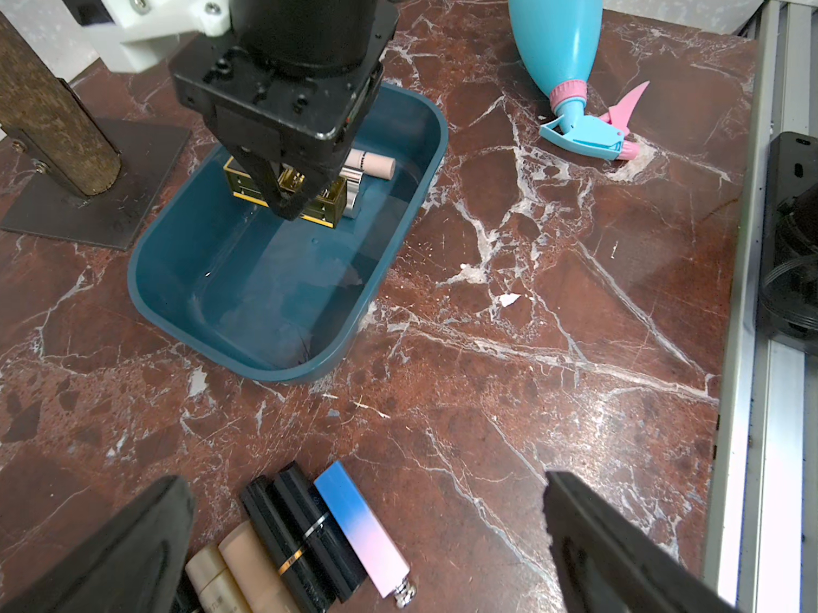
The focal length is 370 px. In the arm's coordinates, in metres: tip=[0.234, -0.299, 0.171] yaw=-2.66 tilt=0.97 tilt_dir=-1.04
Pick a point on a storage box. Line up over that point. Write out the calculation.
Storage box: at (268, 288)
Going straight down, the gripper lands at: (381, 495)
Error right in the image: about -0.090 m
Error up in the image: about 0.142 m
Image right, in the arm's axes = (cos(yaw), sin(yaw)) = (cos(-2.66), sin(-2.66)) = (-0.886, -0.463)
Image up, in the arm's axes = (-sin(yaw), cos(yaw)) = (0.463, -0.886)
Move = error right * image right + error up * image up = -0.090 * (-0.886, -0.463) + 0.142 * (0.463, -0.886) = (0.145, -0.084) m
Goal = tip + move = (0.234, -0.299) + (0.145, -0.084) = (0.379, -0.383) m
Length of the move = sqrt(0.145^2 + (-0.084)^2) = 0.168 m
Already lined up (within 0.02 m)? 0.168 >= 0.02, so no
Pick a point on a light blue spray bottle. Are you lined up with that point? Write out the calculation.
Light blue spray bottle: at (560, 36)
Going straight down, the gripper lands at: (381, 495)
Error right in the image: about 0.178 m
Error up in the image: about 0.356 m
Image right, in the arm's axes = (cos(yaw), sin(yaw)) = (cos(-2.66), sin(-2.66)) = (-0.886, -0.463)
Image up, in the arm's axes = (-sin(yaw), cos(yaw)) = (0.463, -0.886)
Move = error right * image right + error up * image up = 0.178 * (-0.886, -0.463) + 0.356 * (0.463, -0.886) = (0.007, -0.398) m
Goal = tip + move = (0.234, -0.299) + (0.007, -0.398) = (0.241, -0.697) m
Length of the move = sqrt(0.007^2 + (-0.398)^2) = 0.398 m
Lined up (within 0.02 m)? 0.398 >= 0.02, so no
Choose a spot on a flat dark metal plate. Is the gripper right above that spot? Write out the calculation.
Flat dark metal plate: at (100, 199)
Going straight down, the gripper lands at: (381, 495)
Error right in the image: about -0.269 m
Error up in the image: about 0.239 m
Image right, in the arm's axes = (cos(yaw), sin(yaw)) = (cos(-2.66), sin(-2.66)) = (-0.886, -0.463)
Image up, in the arm's axes = (-sin(yaw), cos(yaw)) = (0.463, -0.886)
Move = error right * image right + error up * image up = -0.269 * (-0.886, -0.463) + 0.239 * (0.463, -0.886) = (0.349, -0.087) m
Goal = tip + move = (0.234, -0.299) + (0.349, -0.087) = (0.583, -0.386) m
Length of the move = sqrt(0.349^2 + (-0.087)^2) = 0.360 m
Lined up (within 0.02 m)? 0.360 >= 0.02, so no
